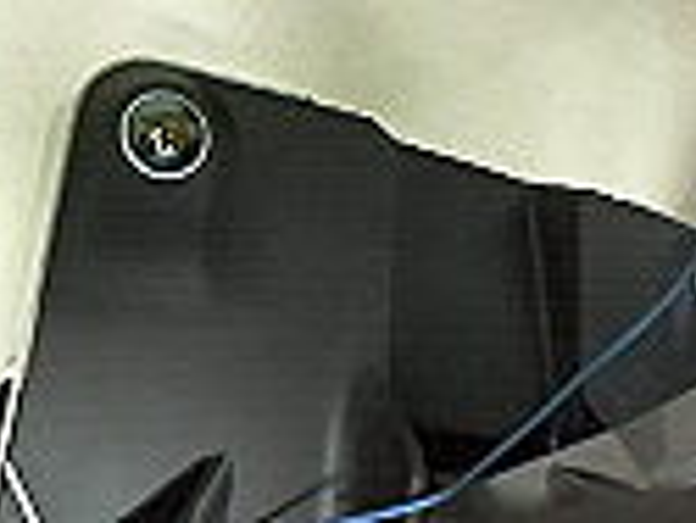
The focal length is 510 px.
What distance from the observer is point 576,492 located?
16.4 cm

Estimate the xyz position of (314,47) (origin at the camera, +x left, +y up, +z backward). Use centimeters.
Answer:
(4.7, 29.5, -69.3)

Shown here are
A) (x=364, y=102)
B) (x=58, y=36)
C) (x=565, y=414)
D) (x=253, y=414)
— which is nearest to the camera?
(x=253, y=414)

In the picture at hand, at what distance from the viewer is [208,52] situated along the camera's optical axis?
0.62m

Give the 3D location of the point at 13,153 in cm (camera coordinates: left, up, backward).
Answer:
(36.1, 11.8, -51.4)

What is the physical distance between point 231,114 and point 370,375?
197 mm

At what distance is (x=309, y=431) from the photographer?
0.32m

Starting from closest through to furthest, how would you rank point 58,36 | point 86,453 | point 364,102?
point 86,453, point 58,36, point 364,102

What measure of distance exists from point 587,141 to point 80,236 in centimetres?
87.3

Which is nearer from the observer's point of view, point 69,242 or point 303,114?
point 69,242

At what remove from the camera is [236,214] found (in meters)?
0.32

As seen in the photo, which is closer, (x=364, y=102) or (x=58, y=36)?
(x=58, y=36)

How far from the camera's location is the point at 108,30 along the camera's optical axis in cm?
56.3

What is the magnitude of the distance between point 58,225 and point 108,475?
0.14 m

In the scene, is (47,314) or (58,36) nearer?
(47,314)

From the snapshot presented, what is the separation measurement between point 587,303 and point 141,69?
0.41 meters

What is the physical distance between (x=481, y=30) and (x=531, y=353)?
0.57 meters

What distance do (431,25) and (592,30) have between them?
34.3cm

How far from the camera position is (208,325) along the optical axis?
12.07 inches

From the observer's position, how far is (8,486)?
250 millimetres

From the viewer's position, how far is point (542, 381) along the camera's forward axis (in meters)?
0.47

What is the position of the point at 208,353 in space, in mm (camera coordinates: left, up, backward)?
(86, -57, -304)

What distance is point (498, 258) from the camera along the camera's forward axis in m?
0.47
